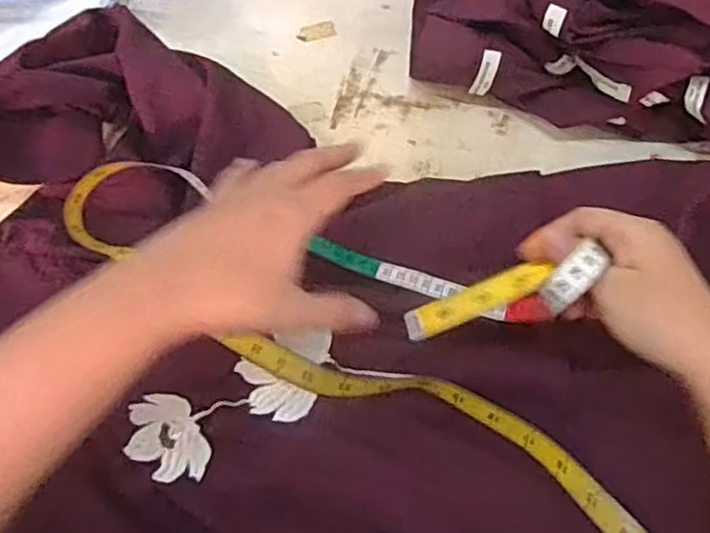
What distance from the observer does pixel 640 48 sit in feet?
1.75

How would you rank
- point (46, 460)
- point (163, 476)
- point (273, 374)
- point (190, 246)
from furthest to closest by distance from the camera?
1. point (273, 374)
2. point (163, 476)
3. point (190, 246)
4. point (46, 460)

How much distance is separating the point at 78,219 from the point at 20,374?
0.862ft

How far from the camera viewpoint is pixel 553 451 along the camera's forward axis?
0.43m

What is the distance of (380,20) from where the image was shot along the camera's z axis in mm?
706

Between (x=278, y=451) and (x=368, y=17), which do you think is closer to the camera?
(x=278, y=451)

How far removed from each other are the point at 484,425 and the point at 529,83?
12.89 inches

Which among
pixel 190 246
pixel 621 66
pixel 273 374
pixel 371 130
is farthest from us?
pixel 371 130

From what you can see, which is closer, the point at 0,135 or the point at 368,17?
the point at 0,135

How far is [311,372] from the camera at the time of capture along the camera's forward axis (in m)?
0.45

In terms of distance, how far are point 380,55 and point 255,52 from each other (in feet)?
0.40

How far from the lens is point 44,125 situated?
529 mm

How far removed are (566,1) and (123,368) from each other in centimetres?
41.8

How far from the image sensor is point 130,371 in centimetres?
31.1

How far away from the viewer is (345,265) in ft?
1.65

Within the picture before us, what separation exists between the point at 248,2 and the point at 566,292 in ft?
1.71

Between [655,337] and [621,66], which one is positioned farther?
[621,66]

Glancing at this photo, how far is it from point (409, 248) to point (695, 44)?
0.30 metres

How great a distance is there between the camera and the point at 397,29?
2.279 ft

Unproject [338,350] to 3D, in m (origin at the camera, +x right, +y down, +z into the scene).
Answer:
(-0.010, 0.057, 0.485)

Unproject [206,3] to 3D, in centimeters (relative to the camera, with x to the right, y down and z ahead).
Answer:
(-15.4, -27.5, 70.4)

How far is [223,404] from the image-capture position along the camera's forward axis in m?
0.45

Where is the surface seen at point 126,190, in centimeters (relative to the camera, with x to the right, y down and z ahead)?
(-17.2, -6.0, 53.5)
